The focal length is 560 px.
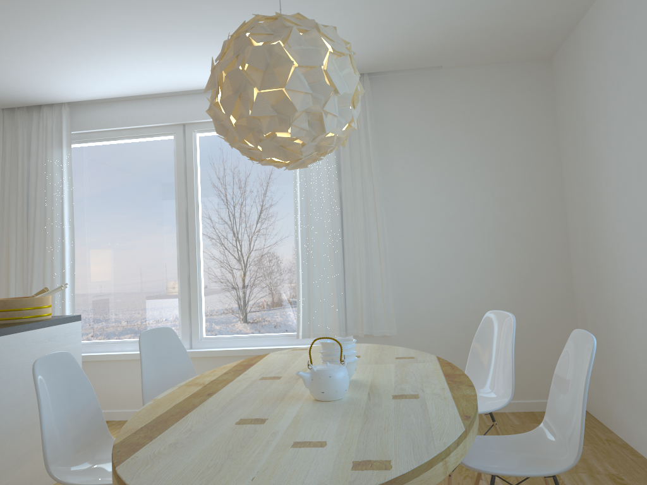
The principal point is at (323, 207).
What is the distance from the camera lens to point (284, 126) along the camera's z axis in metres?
2.04

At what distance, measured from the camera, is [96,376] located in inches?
184

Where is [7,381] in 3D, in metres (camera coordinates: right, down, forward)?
(-1.66, 0.92, 2.95)

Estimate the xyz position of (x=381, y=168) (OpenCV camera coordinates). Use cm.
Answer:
(47, -31, 452)

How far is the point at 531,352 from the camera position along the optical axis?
13.9 feet

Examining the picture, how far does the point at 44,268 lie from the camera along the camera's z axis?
4.72 m

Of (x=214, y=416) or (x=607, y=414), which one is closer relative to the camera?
(x=214, y=416)

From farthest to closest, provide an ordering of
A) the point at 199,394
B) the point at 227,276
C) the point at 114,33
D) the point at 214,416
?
1. the point at 227,276
2. the point at 114,33
3. the point at 199,394
4. the point at 214,416

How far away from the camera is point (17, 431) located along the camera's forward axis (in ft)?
9.81

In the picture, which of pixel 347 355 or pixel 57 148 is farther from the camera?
pixel 57 148

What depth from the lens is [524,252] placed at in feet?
14.2

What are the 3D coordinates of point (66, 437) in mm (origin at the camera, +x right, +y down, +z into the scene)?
(-993, 891, 2158)

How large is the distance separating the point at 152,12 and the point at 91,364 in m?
2.99

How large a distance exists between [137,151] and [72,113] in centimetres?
67

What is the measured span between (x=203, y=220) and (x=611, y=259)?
311cm

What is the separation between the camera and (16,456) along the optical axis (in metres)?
2.97

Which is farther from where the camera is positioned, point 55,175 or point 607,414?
point 55,175

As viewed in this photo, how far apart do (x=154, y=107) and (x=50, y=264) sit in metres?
1.60

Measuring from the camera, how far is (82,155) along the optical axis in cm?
498

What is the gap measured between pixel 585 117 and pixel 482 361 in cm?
187

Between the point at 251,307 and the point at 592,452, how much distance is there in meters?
2.64

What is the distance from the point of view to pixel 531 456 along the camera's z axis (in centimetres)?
206

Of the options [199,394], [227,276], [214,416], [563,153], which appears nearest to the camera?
[214,416]
